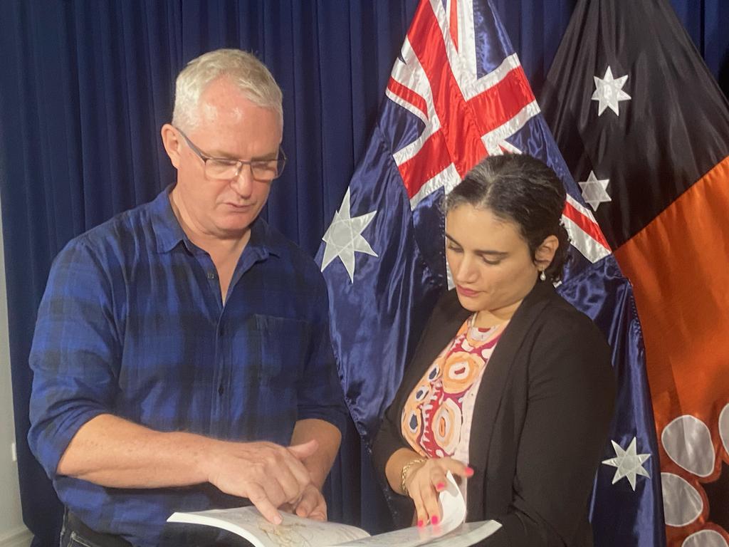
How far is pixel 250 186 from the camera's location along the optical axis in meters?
1.53

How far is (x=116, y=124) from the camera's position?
2549mm

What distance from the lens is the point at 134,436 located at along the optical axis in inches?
53.6

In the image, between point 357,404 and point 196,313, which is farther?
point 357,404

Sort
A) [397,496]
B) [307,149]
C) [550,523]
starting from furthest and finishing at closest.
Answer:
1. [307,149]
2. [397,496]
3. [550,523]

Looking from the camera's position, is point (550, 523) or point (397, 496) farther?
point (397, 496)

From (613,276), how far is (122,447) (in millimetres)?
1097

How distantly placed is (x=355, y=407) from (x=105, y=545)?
638mm

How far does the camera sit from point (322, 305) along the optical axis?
1.78 meters

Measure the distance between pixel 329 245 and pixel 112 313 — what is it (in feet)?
2.08

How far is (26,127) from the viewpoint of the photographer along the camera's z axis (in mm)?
2578

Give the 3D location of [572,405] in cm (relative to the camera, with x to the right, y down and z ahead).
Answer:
(38, 24, 140)

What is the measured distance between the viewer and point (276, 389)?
164 centimetres

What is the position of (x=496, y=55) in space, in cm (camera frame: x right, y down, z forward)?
(32, -52, 184)

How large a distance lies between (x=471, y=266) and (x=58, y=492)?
0.93 meters

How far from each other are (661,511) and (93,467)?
3.89 ft

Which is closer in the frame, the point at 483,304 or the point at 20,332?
the point at 483,304

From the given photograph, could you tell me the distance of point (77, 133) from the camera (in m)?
2.58

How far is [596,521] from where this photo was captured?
1.71 m

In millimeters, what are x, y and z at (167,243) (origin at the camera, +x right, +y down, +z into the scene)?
(-399, -61, 1562)

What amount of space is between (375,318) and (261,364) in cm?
37

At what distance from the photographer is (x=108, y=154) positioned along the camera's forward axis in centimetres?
256

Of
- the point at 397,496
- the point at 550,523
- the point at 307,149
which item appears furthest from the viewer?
the point at 307,149
